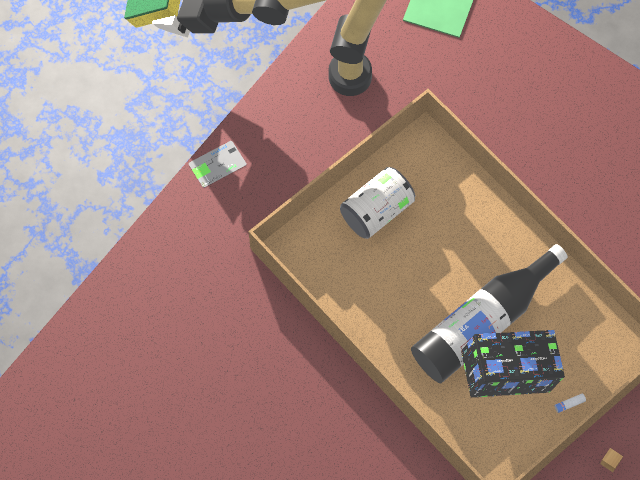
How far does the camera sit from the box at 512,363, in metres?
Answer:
2.96 metres
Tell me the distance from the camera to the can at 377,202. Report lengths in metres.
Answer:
3.12 metres
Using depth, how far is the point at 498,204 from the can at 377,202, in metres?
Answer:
0.22 metres
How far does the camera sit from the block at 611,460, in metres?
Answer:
3.00 metres
